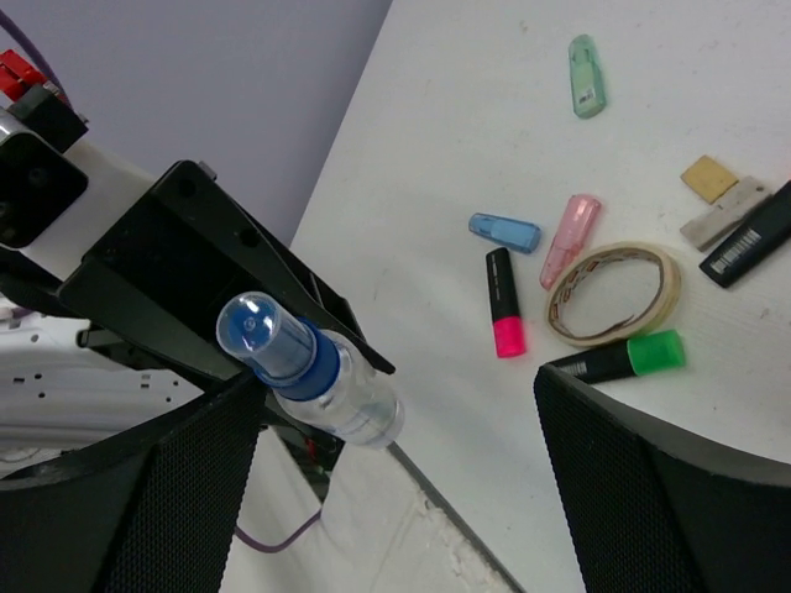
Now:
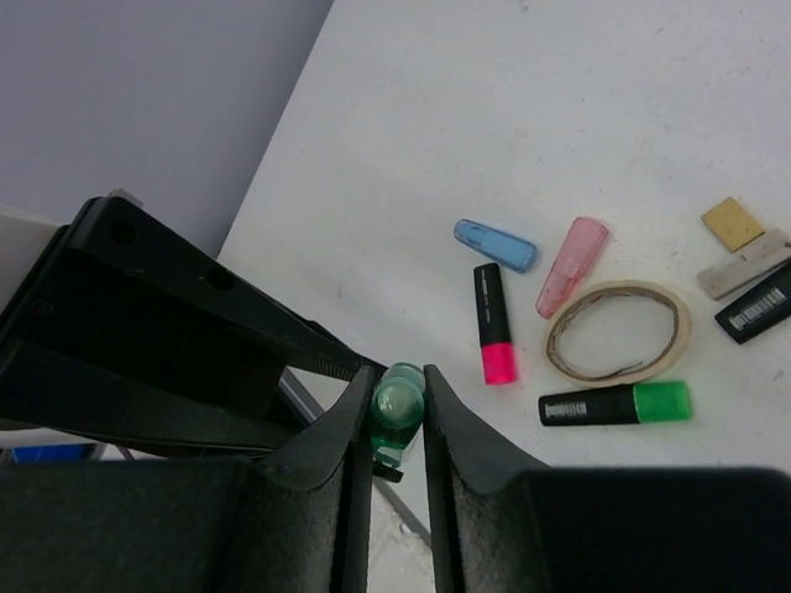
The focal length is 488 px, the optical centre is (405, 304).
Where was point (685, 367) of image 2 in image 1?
[676, 317]
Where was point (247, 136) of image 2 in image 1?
[302, 173]
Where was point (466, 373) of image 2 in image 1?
[483, 352]
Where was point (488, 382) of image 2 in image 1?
[500, 355]
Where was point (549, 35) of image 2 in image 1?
[545, 46]
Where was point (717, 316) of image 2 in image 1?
[701, 265]
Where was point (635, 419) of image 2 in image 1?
[631, 371]
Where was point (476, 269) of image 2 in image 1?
[488, 255]
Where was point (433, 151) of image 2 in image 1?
[451, 160]
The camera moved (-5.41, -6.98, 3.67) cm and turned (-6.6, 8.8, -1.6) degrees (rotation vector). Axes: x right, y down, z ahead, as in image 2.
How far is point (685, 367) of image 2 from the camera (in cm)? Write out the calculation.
In image 1: (676, 317)
Lens distortion: small
Corrected for the turn = (676, 317) rotated by (6.6, -8.8, 1.6) degrees = (586, 268)
Parallax in x = 586 - 685 = -99 px
Pixels from centre = 586 - 405 = 181 px
Depth = (focal length * move right - pixels from centre * move ahead) / parallax = (488 * (-5.41) - 181 * 3.67) / (-99) = (-2640.08 - 664.27) / (-99) = -3304.35 / (-99) = 33.4 cm
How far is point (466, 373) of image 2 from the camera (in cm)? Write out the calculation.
In image 1: (483, 352)
Lens distortion: small
Corrected for the turn = (483, 352) rotated by (6.6, -8.8, 1.6) degrees = (407, 296)
Parallax in y = 296 - 373 = -77 px
Pixels from centre = 296 - 304 = -8 px
Depth = (focal length * move down - pixels from centre * move ahead) / parallax = (488 * (-6.98) - (-8) * 3.67) / (-77) = (-3406.24 - (-29.36)) / (-77) = -3376.88 / (-77) = 43.9 cm
